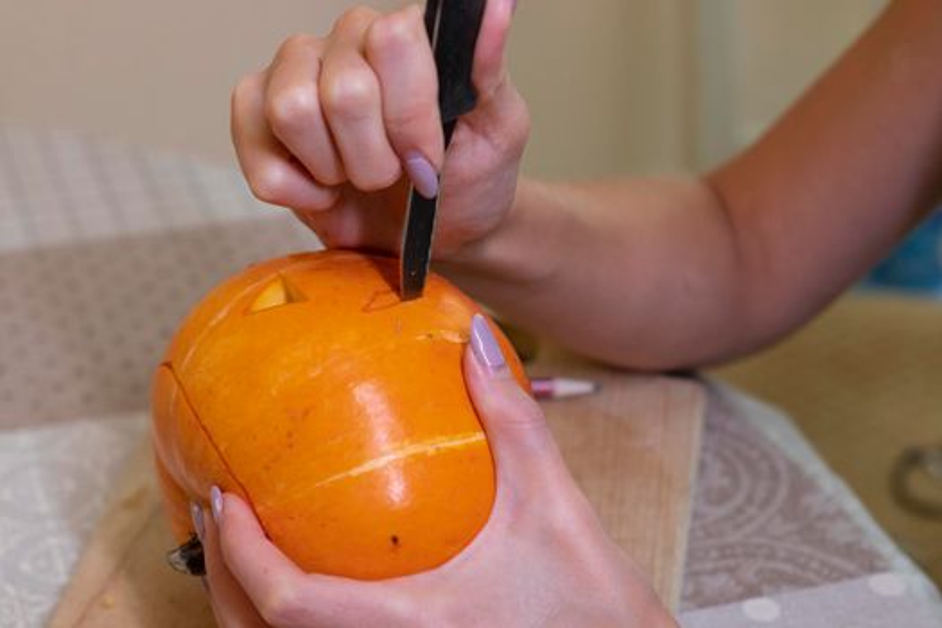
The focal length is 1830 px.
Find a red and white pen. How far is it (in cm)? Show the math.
Position in the image: (560, 386)
Edges: (530, 386), (598, 388)
Size in pixels = √((598 − 530)² + (388 − 386)²) = 68 px
Physical size ≈ 3.4 cm
Depth = focal length × physical size ÷ size in pixels = 1830 × 3.4 ÷ 68 = 91.5 cm
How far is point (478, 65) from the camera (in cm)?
66.8
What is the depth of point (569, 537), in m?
0.672
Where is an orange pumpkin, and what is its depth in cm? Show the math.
Position in the image: (329, 413)
Edges: (182, 327), (490, 506)
Size in pixels = √((490 − 182)² + (506 − 327)²) = 356 px
Physical size ≈ 13.1 cm
Depth = focal length × physical size ÷ size in pixels = 1830 × 13.1 ÷ 356 = 67.3 cm
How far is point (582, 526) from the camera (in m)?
0.674
